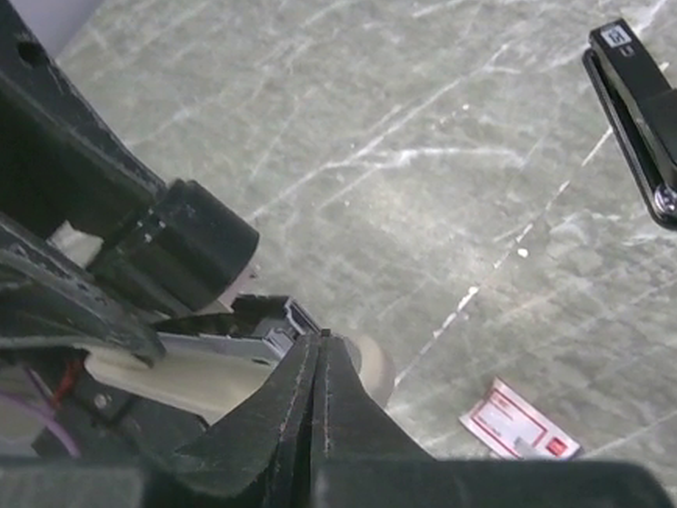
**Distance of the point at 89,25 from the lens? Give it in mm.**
656 mm

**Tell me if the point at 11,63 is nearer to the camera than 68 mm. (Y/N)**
N

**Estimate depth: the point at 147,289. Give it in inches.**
5.8 in

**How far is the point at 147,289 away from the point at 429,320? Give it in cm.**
32.1 cm

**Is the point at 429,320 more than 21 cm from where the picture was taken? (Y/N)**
Y

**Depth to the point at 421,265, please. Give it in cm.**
45.9 cm

